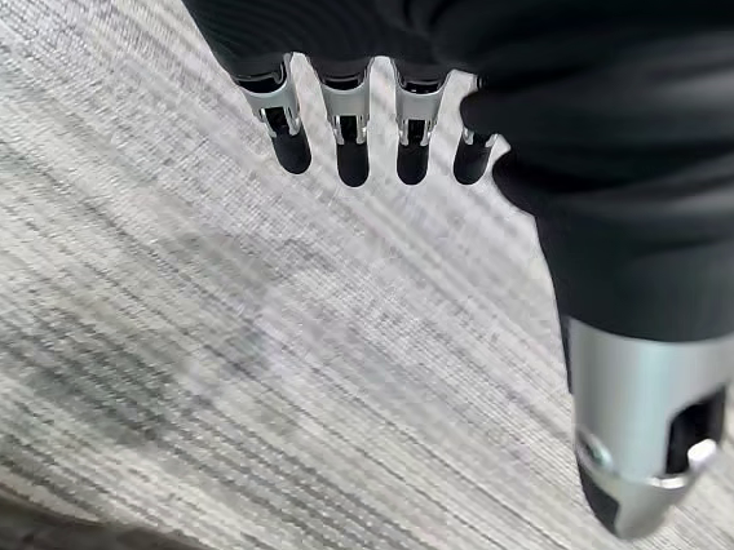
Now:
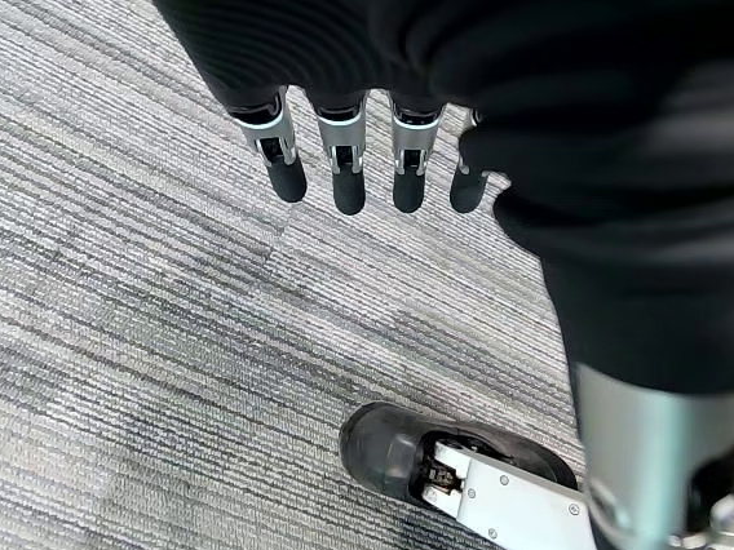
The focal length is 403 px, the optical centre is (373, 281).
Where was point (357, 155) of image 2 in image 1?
moved
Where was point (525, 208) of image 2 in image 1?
on the gripper
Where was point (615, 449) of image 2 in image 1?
on the gripper
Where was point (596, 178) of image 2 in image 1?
on the gripper
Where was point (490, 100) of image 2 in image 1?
on the gripper
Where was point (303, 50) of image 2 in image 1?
on the gripper
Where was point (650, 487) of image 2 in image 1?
on the gripper
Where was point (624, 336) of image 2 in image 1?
on the gripper
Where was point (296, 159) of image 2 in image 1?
moved
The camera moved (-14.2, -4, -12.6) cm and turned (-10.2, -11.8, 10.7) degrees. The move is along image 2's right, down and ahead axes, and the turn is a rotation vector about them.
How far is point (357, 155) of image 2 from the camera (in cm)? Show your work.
In image 1: it moved, so can't triangulate
Estimated depth: about 16.4 cm
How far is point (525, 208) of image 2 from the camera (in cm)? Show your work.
In image 1: it moves with the camera, so can't triangulate
Estimated depth: about 6.4 cm
